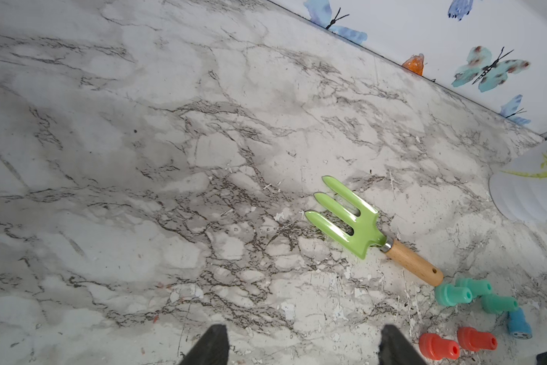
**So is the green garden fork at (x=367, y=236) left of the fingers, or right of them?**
right

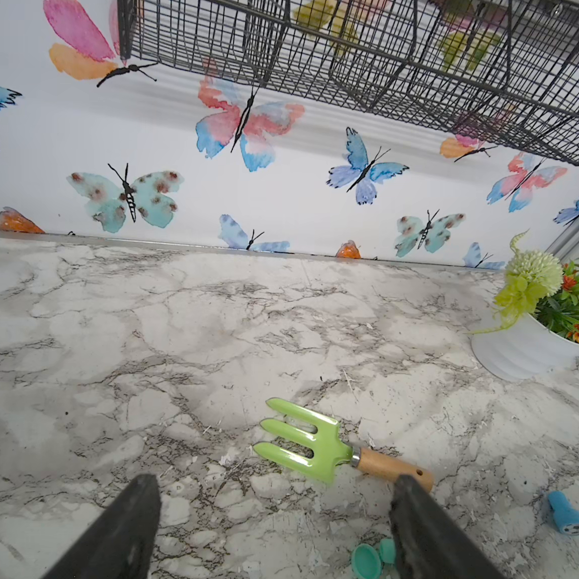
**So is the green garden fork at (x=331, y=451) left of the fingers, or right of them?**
right

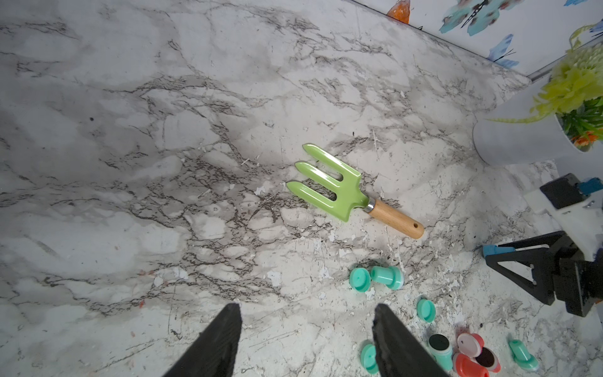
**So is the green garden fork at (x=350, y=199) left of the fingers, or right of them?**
right

